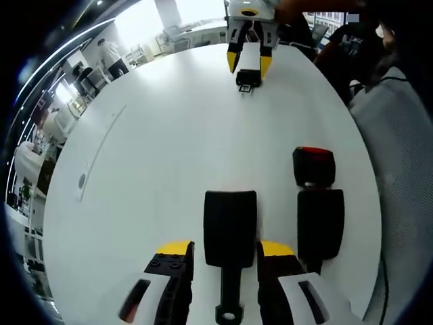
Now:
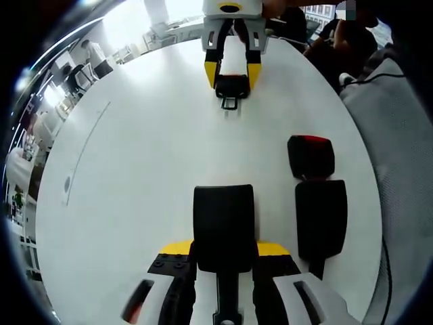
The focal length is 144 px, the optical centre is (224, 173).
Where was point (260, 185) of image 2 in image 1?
[266, 191]
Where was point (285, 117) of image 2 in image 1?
[293, 128]
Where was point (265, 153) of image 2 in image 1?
[272, 162]
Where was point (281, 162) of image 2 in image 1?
[287, 171]
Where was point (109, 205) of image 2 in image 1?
[125, 202]
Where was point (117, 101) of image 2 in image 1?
[133, 104]
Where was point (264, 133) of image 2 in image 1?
[273, 143]
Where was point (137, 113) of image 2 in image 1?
[154, 117]
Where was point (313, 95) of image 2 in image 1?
[321, 105]
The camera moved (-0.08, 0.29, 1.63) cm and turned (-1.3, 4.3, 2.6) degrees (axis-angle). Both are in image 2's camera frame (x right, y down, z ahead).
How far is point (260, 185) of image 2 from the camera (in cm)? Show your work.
Match in image 1: (266, 191)
Lens distortion: small
Without the rotation = (266, 191) rotated by (1.3, -4.3, -2.6) degrees = (255, 186)
Parallax in x = 255 - 260 = -5 px, too small to triangulate
Depth by eye ≈ 14.2 cm
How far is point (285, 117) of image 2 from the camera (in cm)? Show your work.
Match in image 1: (293, 128)
Lens distortion: too large to triangulate
Depth by eye ≈ 17.6 cm
